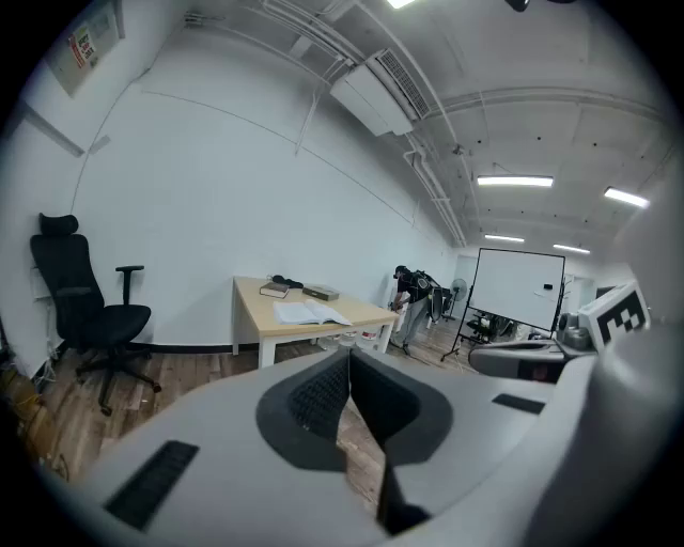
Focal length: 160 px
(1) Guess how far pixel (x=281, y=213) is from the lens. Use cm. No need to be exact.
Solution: 140 cm.
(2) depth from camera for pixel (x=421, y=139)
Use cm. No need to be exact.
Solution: 176 cm.
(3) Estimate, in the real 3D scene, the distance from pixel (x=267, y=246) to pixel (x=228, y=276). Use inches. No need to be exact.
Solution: 17 in.
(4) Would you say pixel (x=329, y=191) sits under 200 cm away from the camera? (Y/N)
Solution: Y.
